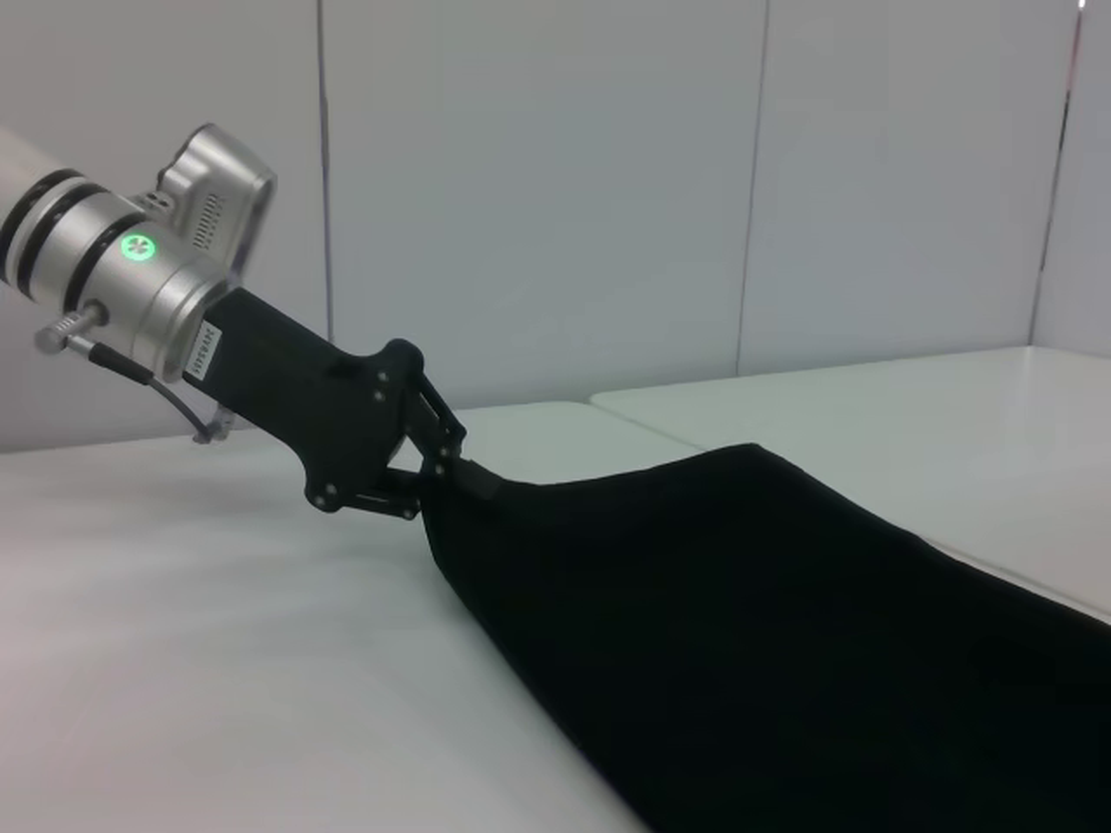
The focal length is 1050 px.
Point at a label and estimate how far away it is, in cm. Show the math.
Pixel: (210, 334)
Edge pixels: (193, 376), (213, 327)
Size in pixels = sqrt((213 - 193)^2 + (376 - 327)^2) = 53 px
Physical size: about 2.4 cm
Depth = focal length * physical size / size in pixels = 1050 * 2.4 / 53 = 47.5 cm
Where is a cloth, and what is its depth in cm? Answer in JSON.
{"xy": [757, 655], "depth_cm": 43.3}
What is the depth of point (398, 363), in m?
0.489
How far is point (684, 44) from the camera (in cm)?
86.8
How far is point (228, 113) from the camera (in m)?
0.712
